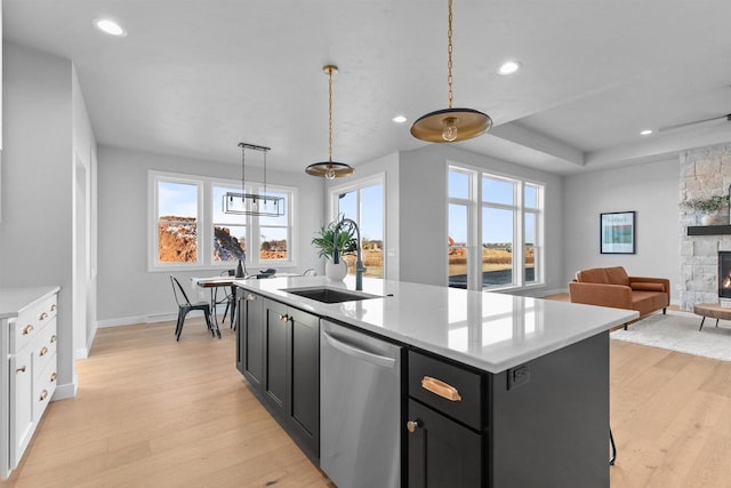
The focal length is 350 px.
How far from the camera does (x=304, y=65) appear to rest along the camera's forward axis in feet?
9.66

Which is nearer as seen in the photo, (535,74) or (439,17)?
(439,17)

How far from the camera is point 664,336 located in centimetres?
437

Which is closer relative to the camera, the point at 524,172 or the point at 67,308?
the point at 67,308

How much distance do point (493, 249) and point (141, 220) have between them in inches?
247

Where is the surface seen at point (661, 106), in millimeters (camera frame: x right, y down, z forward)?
(4039, -1868, 4773)

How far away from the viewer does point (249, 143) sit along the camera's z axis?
5.11m

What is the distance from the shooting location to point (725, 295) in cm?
551

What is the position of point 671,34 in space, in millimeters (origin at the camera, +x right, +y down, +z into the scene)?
(2172, -1486, 2490)

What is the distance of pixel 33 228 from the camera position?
104 inches

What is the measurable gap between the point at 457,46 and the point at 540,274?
6.66m

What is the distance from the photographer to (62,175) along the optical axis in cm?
271

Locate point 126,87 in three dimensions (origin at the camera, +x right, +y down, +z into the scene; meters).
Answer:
(-2.25, -1.47, 3.29)

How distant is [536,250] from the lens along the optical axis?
798cm

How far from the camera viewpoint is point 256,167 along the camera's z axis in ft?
21.3

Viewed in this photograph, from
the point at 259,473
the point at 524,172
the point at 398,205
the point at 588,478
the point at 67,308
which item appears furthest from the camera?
the point at 524,172

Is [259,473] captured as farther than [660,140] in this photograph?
No

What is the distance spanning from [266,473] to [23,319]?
1540 mm

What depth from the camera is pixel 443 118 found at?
76.2 inches

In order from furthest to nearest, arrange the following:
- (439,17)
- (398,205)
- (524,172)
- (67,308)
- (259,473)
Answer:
1. (524,172)
2. (398,205)
3. (67,308)
4. (439,17)
5. (259,473)

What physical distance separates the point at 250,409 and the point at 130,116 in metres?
3.55

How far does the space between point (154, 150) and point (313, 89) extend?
337cm

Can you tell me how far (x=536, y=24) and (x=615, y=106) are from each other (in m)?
3.30
